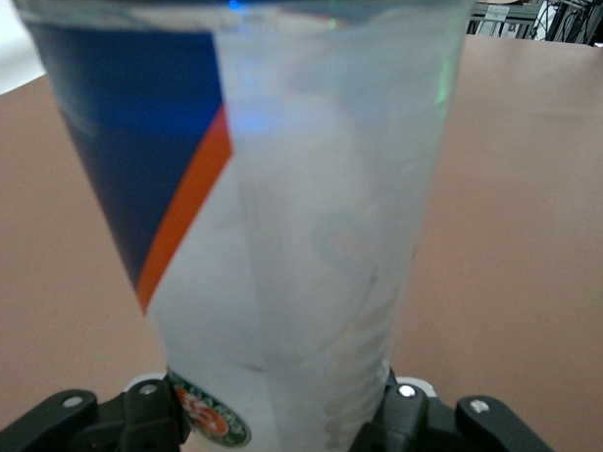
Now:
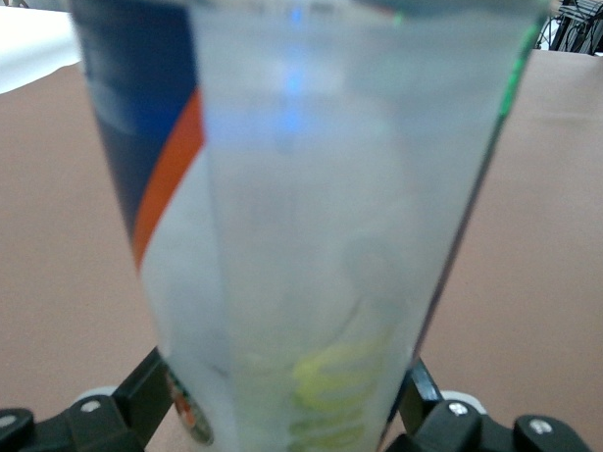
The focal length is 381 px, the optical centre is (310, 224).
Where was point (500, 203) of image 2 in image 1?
[505, 204]
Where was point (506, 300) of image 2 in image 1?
[514, 304]
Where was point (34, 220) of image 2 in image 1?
[44, 229]
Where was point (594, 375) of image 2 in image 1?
[602, 378]
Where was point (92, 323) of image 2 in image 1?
[111, 335]
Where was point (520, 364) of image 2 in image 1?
[530, 368]
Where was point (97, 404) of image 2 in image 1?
on the gripper
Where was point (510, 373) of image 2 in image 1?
[521, 377]
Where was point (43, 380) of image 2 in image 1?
hidden
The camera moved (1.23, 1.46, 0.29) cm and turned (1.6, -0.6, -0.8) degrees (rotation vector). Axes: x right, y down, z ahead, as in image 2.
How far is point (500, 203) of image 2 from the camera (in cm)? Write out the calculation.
In image 1: (505, 204)
Lens distortion: small
Corrected for the turn = (505, 204) rotated by (-1.6, 0.6, 0.8) degrees = (510, 217)
Shift in y = 217 - 203 = 14 px
Pixels from centre = 217 - 224 = -7 px
Depth = (focal length × move down - pixels from centre × move ahead) / shift = (381 × 1.46 - (-7) × 0.29) / 14 = (556.26 - (-2.03)) / 14 = 558.29 / 14 = 39.9 cm
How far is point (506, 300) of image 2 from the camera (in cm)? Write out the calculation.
In image 1: (514, 304)
Lens distortion: small
Corrected for the turn = (514, 304) rotated by (-1.6, 0.6, 0.8) degrees = (519, 319)
Shift in y = 319 - 300 = 19 px
Pixels from centre = 319 - 224 = 95 px
Depth = (focal length × move down - pixels from centre × move ahead) / shift = (381 × 1.46 - 95 × 0.29) / 19 = (556.26 - 27.55) / 19 = 528.71 / 19 = 27.8 cm
